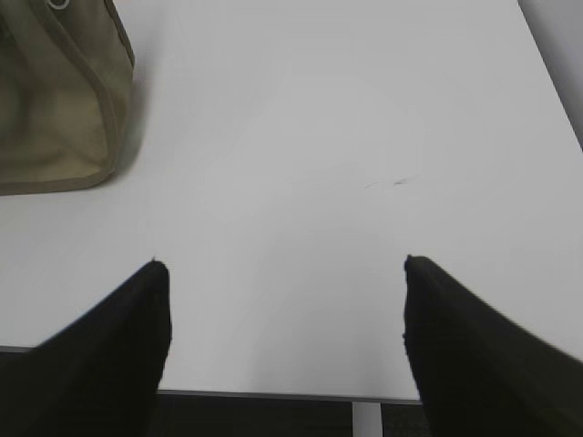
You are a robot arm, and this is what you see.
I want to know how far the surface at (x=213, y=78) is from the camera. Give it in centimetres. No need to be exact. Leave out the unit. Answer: 45
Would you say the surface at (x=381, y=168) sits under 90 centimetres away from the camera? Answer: yes
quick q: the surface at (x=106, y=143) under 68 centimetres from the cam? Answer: yes
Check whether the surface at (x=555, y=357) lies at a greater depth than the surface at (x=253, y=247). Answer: no
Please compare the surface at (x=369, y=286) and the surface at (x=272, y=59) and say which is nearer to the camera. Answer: surface at (x=369, y=286)
